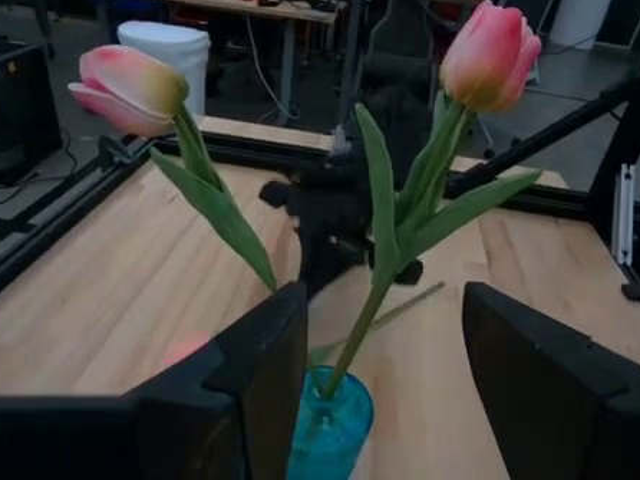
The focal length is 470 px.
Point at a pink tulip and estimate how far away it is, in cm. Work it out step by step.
Pixel: (494, 51)
Endpoints: (465, 105), (519, 11)
Apparent size = √((519 - 465)² + (105 - 11)²) = 108 px
True size ≈ 4.7 cm
Distance = focal length × true size / apparent size = 470 × 4.7 / 108 = 20.5 cm
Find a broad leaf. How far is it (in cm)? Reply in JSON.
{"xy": [210, 201], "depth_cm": 23.0}
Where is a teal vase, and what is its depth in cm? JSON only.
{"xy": [335, 420], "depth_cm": 31.1}
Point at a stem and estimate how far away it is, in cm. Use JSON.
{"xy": [379, 286], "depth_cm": 26.4}
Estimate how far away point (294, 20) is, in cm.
275.7
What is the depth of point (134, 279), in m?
0.510
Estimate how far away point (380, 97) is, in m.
0.392
